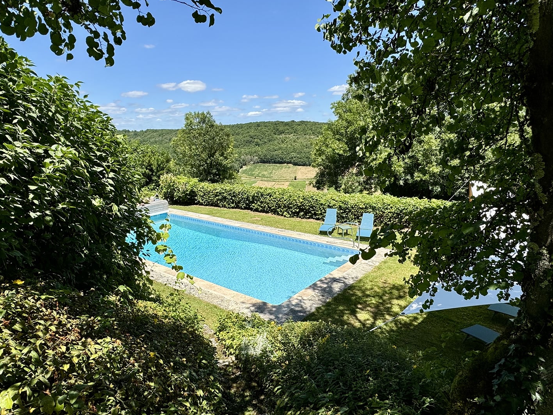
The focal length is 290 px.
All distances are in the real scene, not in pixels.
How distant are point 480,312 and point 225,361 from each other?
5701 millimetres

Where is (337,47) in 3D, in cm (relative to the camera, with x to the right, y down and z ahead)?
(56, -145, 266)

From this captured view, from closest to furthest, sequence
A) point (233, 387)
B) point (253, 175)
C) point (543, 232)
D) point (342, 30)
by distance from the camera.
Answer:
1. point (543, 232)
2. point (342, 30)
3. point (233, 387)
4. point (253, 175)

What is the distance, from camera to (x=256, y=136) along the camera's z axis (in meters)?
72.7

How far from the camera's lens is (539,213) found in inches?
79.4

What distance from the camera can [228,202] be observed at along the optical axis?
1869cm

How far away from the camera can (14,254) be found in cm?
201

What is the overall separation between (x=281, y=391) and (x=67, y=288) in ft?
7.80

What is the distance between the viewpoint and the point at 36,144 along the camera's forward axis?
228 centimetres

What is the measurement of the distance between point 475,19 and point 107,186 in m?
3.63

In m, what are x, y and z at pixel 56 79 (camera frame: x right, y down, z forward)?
(-2.43, -1.41, 3.19)

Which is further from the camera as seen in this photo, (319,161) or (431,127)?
(319,161)

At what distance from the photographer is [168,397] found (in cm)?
215

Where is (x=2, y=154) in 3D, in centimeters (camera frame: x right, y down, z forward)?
(-207, -40, 219)

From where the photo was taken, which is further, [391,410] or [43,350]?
[391,410]

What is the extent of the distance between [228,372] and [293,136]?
6892cm

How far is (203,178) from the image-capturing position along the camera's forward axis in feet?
84.4

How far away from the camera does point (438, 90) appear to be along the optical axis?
2183 millimetres

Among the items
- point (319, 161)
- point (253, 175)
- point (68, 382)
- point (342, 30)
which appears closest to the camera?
point (68, 382)

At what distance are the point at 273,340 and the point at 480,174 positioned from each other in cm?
341

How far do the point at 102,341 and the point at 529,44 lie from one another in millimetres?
3456

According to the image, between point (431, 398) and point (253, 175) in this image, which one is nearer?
point (431, 398)

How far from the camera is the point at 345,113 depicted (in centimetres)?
2376
